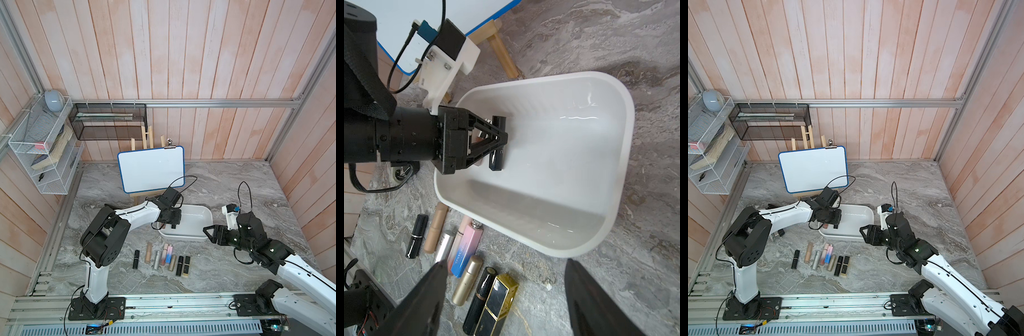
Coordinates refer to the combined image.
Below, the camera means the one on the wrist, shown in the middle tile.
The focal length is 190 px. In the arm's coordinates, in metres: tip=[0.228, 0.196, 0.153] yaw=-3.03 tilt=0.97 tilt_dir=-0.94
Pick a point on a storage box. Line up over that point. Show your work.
Storage box: at (625, 162)
Going straight down, the gripper lands at: (584, 254)
Gap right in the picture ~ 0.056 m
Gap up in the picture ~ 0.067 m
Picture right, in the arm's axes = (cos(yaw), sin(yaw)) = (cos(-3.03), sin(-3.03)) = (-0.994, -0.111)
Picture up, in the arm's axes = (-sin(yaw), cos(yaw)) = (0.111, -0.994)
Move = gap right * picture right + gap up * picture up = 0.056 * (-0.994, -0.111) + 0.067 * (0.111, -0.994) = (-0.048, -0.073) m
New position = tip + move = (0.228, 0.196) + (-0.048, -0.073) = (0.180, 0.123) m
Distance to move = sqrt((-0.048)**2 + (-0.073)**2) = 0.087 m
Already lined up (within 0.02 m)? 0.087 >= 0.02, so no
